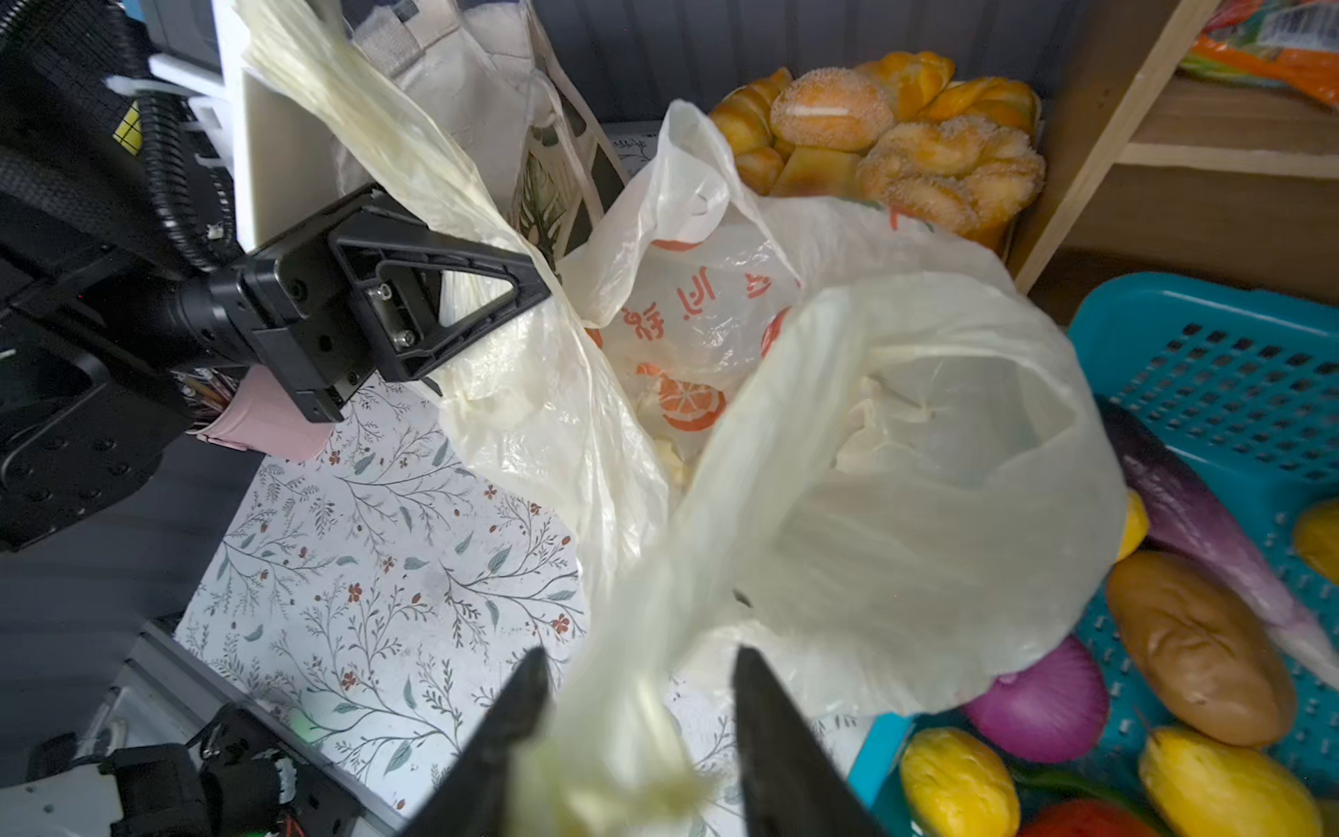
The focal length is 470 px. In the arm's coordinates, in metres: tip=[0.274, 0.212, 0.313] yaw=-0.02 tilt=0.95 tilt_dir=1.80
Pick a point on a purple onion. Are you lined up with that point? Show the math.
Purple onion: pixel (1043, 707)
Going straight down, the gripper lands at: (769, 650)
Gap right in the picture ≈ 0.144 m
Gap up in the picture ≈ -0.024 m
Picture right, in the arm's axes = (cos(yaw), sin(yaw)) = (cos(-0.02), sin(-0.02)) = (1.000, -0.020)
Picture up, in the arm's axes = (-sin(yaw), cos(yaw)) = (0.020, 1.000)
Move = gap right · picture right + gap up · picture up = 0.144 · (1.000, -0.020) + (-0.024) · (0.020, 1.000) = (0.144, -0.027) m
New position = tip + move = (0.274, 0.212) + (0.144, -0.027) = (0.418, 0.185) m
Distance to move = √(0.144² + (-0.027)²) = 0.147 m
Lined up (within 0.02 m)? 0.147 ≥ 0.02, so no
